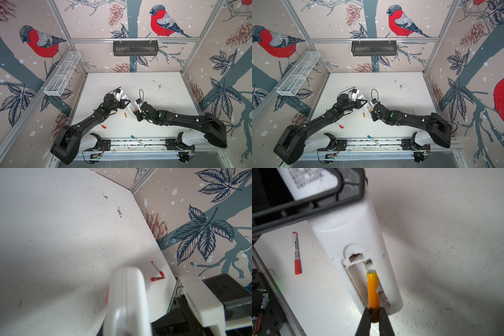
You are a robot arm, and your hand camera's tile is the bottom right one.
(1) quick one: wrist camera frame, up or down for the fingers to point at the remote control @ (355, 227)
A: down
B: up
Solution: B
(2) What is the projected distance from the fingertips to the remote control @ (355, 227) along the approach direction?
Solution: 10 millimetres
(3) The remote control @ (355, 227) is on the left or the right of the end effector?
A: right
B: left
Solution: B
